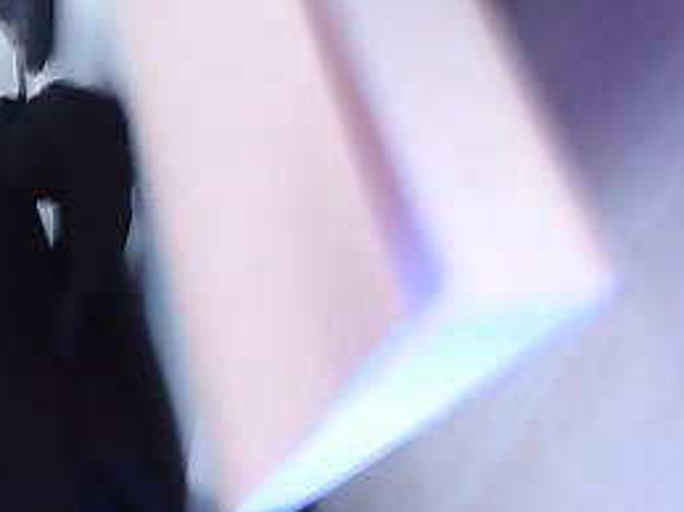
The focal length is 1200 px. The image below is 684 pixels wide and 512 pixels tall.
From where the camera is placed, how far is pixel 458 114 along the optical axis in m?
0.151

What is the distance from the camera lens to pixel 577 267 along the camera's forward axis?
0.476ft

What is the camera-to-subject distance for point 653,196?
0.742 feet

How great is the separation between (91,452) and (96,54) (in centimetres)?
16.7

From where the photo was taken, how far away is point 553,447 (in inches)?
10.95

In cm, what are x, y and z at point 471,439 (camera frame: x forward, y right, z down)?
(31.7, 3.2, 4.6)

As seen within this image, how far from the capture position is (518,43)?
25.5cm

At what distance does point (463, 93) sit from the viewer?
152 millimetres

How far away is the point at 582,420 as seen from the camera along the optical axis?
264 mm

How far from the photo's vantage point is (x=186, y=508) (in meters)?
0.428

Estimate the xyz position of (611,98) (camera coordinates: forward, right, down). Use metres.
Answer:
(0.231, 0.050, -0.030)

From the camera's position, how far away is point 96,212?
0.429m

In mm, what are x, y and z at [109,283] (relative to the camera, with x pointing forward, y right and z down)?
(443, -86, 11)
